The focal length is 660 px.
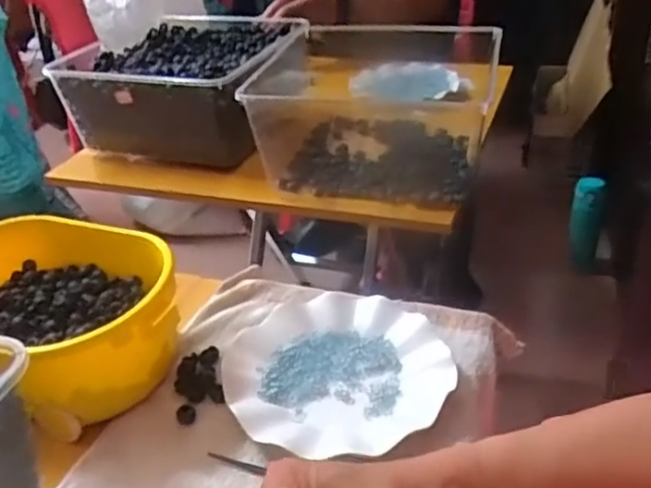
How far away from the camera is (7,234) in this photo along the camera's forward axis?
0.63 meters

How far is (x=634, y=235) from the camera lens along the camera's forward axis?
4.580 feet

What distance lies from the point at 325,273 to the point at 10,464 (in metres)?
0.99

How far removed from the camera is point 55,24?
1985mm

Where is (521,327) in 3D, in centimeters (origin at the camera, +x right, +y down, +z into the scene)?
(44.1, 18.9, 148.3)

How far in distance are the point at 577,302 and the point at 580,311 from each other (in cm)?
2.2

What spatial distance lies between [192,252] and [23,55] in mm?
1288

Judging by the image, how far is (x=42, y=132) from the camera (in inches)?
99.48

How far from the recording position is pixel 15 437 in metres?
0.47

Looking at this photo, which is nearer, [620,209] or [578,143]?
[620,209]

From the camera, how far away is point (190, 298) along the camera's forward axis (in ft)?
2.33

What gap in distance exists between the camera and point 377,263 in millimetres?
1429

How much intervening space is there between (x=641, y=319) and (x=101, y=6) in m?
1.39

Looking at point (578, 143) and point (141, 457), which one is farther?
point (578, 143)

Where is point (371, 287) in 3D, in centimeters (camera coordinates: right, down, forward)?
(10.1, 9.7, 144.8)

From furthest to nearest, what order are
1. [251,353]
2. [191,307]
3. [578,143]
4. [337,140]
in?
[578,143], [337,140], [191,307], [251,353]

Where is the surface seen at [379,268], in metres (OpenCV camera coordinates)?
(0.118, 0.053, 1.434)

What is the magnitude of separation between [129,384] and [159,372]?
0.03 meters

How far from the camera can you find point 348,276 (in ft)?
4.72

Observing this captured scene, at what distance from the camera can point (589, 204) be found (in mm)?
1398

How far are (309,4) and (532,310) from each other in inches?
32.12

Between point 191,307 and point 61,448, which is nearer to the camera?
point 61,448

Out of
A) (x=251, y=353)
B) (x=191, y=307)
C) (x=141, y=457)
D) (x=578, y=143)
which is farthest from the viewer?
(x=578, y=143)
